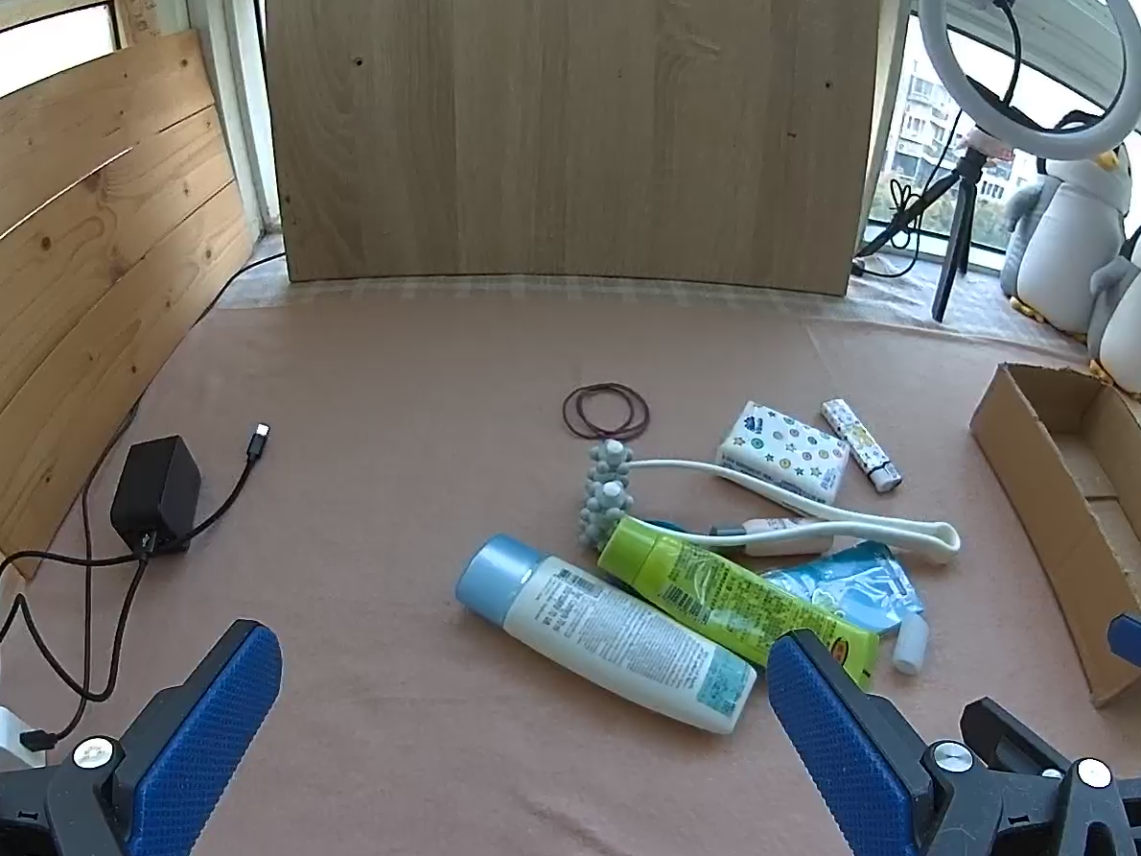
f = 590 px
Input: how far and which way, in camera directions (left/right, up/down, forward/back), is the blue cap @ column 498, row 578 from the tissue pack @ column 786, row 445?
a. right: 17 cm, up: 6 cm, back: 6 cm
b. left: 17 cm, up: 6 cm, back: 6 cm
c. right: 17 cm, down: 6 cm, back: 6 cm
d. left: 17 cm, down: 6 cm, back: 6 cm
Output: d
Input: With respect to the lighter @ column 863, row 442, is the blue cap @ column 498, row 578 on the right or the left as seen in the photo?
a. left
b. right
Output: a
Input: Up or down in the image: which way must the lighter @ column 863, row 442 move to reach the green tube @ column 732, row 594?
a. down
b. up
Output: a
Input: In the wrist camera image, does the lighter @ column 863, row 442 need to be moved right or left to be at the black charger @ column 154, row 494?
a. left
b. right
Output: a
Input: which way does the blue cap @ column 498, row 578 need to move to get to the green tube @ column 732, row 594? left or right?
a. right
b. left
Output: a
